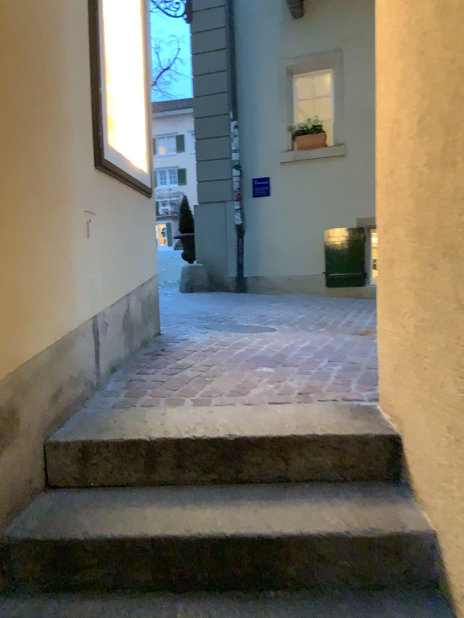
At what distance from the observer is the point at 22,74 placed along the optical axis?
174cm

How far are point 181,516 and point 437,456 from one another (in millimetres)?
770

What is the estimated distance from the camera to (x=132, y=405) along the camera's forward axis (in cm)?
217

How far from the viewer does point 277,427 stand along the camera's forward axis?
1.88 meters

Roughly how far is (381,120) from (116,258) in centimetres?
161

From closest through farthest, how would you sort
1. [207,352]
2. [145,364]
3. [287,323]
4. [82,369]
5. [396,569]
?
1. [396,569]
2. [82,369]
3. [145,364]
4. [207,352]
5. [287,323]

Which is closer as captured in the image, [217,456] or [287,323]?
[217,456]

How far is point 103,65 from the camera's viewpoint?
261cm

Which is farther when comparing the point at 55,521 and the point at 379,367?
the point at 379,367

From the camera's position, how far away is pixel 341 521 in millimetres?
1511

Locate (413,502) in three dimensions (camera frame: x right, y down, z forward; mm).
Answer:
(562, 617, 1583)

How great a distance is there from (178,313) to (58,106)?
9.16ft

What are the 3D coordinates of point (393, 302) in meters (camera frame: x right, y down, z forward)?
(0.55, 0.00, 1.73)

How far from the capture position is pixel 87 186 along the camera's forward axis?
2359mm

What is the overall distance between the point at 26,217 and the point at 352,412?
4.54ft

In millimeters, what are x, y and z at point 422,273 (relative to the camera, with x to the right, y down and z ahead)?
(542, -83, 1450)

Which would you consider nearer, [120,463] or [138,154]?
[120,463]

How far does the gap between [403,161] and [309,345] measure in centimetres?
184

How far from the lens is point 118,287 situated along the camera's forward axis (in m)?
2.86

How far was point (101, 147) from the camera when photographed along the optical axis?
2.55m

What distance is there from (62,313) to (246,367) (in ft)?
3.45

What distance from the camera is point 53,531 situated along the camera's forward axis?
1534 mm

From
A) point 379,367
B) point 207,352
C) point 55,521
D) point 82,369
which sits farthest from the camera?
point 207,352
